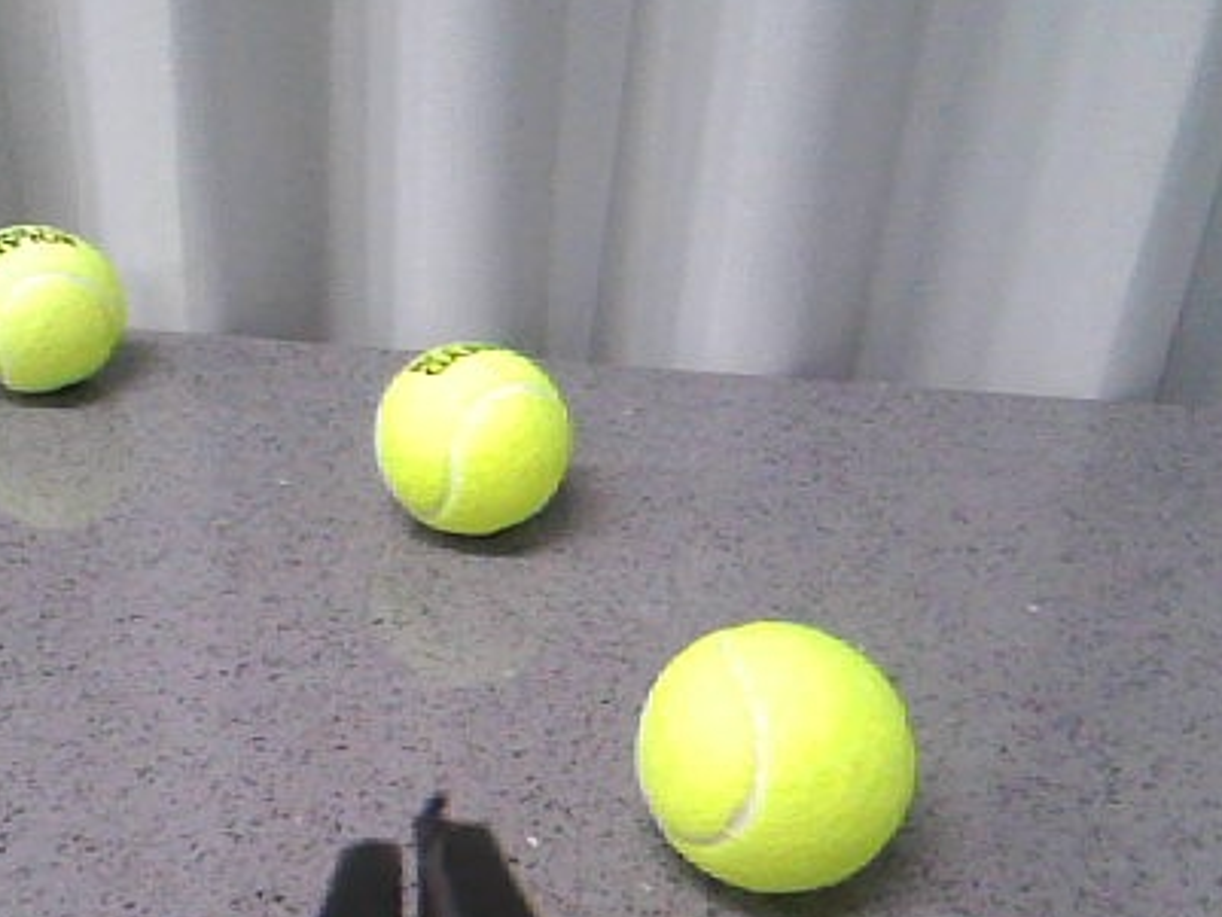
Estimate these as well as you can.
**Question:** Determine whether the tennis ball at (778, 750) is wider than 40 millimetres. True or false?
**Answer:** True

